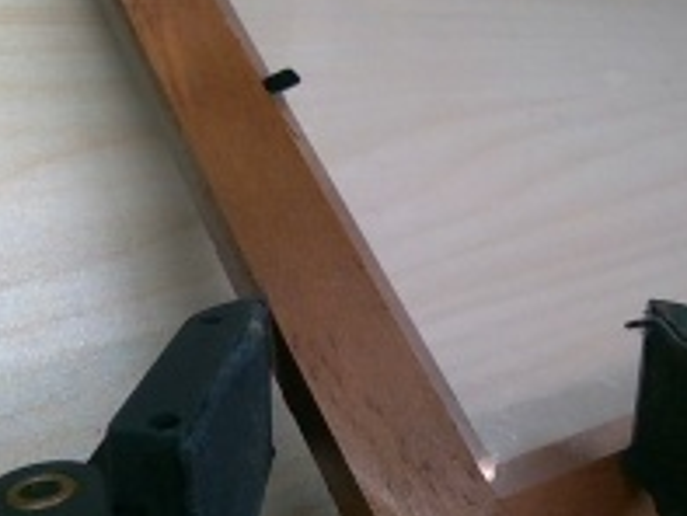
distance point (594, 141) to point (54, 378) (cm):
15.6
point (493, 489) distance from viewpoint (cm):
9.4
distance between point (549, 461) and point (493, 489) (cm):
1.2
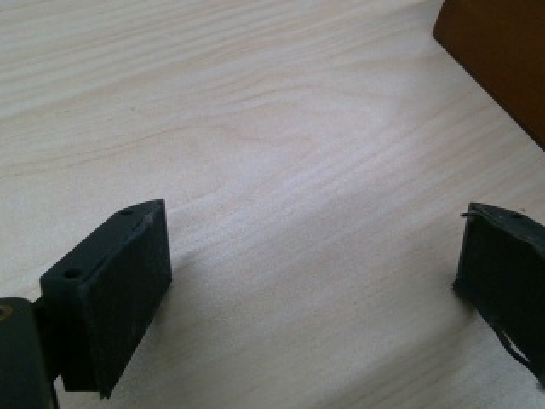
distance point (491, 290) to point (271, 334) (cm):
5.3
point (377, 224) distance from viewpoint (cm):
11.0
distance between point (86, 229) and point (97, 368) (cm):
5.8
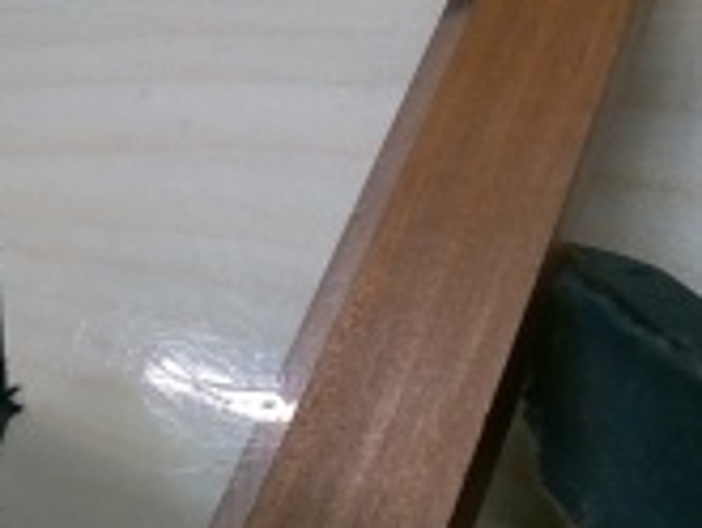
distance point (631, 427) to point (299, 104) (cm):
9.0
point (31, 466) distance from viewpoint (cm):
14.6
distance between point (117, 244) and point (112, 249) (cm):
0.1
